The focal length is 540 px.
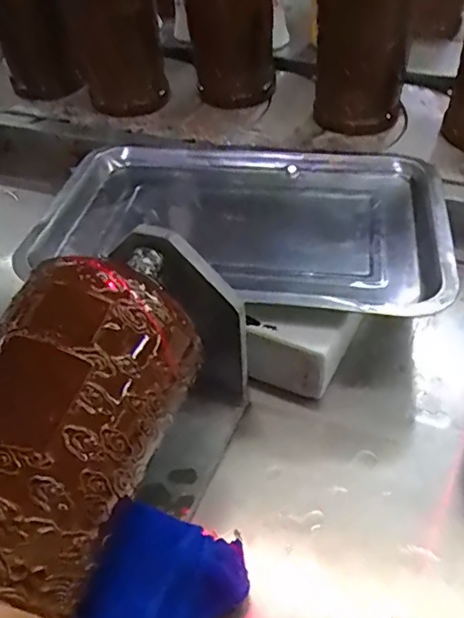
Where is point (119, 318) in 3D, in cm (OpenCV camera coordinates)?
(-4.7, 0.4, 22.6)

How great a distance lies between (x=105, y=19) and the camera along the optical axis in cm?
55.4

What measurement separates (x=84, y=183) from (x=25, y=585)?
340 millimetres

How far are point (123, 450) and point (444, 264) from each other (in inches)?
9.97

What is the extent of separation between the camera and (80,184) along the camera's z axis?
1.476 feet

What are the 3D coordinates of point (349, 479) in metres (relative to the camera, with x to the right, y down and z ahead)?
(0.072, 0.105, 0.319)

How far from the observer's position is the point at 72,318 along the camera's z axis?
8.73 inches

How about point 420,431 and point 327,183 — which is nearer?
point 420,431

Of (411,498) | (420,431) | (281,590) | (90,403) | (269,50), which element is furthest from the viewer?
(269,50)

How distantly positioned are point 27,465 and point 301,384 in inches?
7.95

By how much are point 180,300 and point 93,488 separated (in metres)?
0.116

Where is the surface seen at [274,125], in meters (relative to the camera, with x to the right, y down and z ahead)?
(0.044, -0.191, 0.575)

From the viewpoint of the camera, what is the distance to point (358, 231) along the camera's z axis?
42.2 cm

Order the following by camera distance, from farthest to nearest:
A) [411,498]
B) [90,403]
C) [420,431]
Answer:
[420,431] > [411,498] > [90,403]

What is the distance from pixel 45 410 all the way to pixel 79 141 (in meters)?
0.417

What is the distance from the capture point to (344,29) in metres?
0.496

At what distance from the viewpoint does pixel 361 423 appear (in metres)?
0.347

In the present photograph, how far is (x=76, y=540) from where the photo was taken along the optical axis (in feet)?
0.658

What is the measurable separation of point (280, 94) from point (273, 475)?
17.17 inches

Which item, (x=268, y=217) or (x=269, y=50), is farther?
(x=269, y=50)

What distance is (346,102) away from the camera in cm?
53.8

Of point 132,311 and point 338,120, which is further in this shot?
point 338,120

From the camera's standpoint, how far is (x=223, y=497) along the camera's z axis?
310 millimetres
